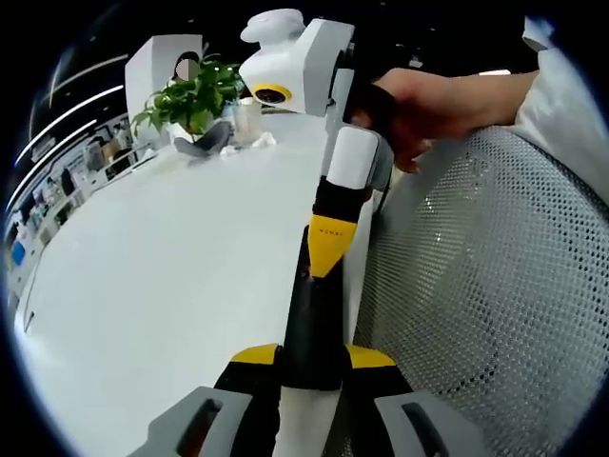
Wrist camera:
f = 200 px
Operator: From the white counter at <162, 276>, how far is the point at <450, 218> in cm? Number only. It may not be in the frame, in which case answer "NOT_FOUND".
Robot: 27.7
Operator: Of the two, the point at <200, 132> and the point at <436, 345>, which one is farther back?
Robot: point at <200, 132>
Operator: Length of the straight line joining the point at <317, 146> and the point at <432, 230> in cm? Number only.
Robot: 41.1
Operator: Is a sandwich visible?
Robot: No
